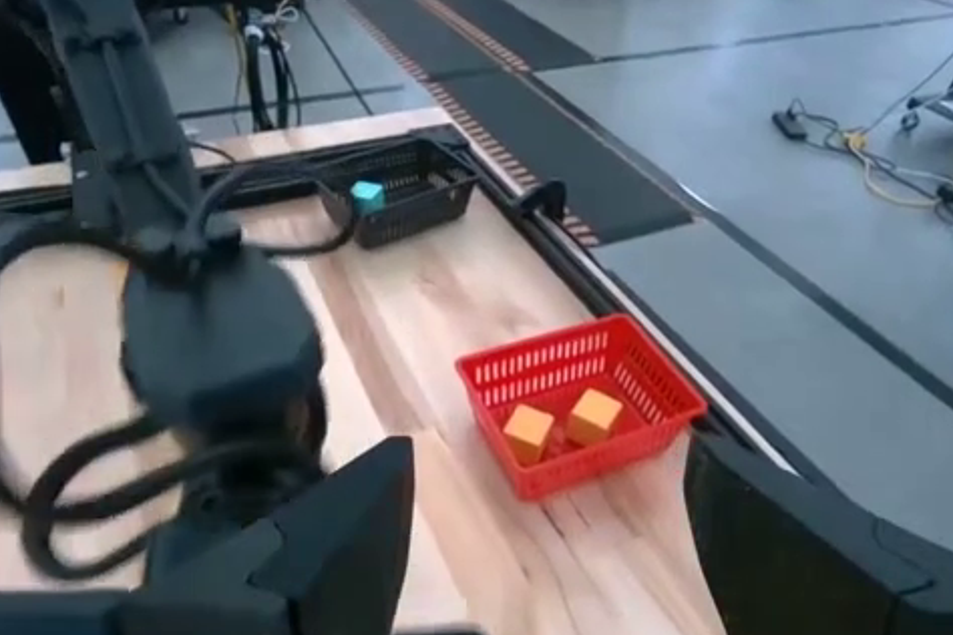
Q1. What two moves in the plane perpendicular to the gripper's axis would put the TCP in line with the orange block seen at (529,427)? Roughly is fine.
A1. 0.02 meters right / 0.16 meters down.

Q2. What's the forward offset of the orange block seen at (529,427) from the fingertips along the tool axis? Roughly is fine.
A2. About 0.33 meters.

